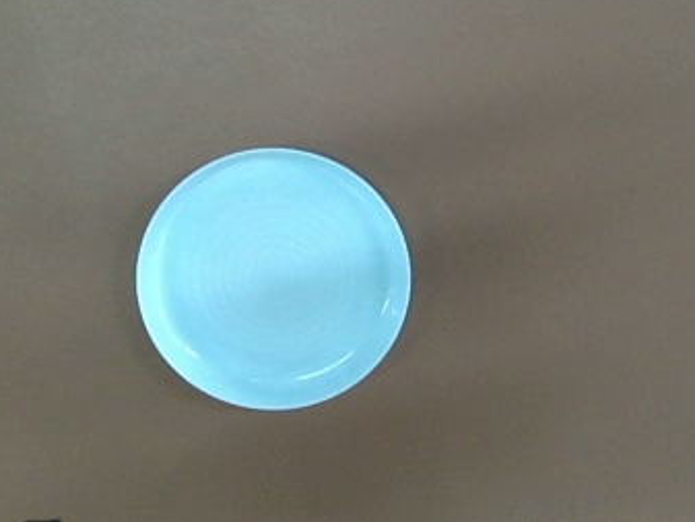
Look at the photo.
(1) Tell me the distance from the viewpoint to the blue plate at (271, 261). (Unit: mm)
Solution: 554 mm
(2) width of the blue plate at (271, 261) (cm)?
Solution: 18 cm
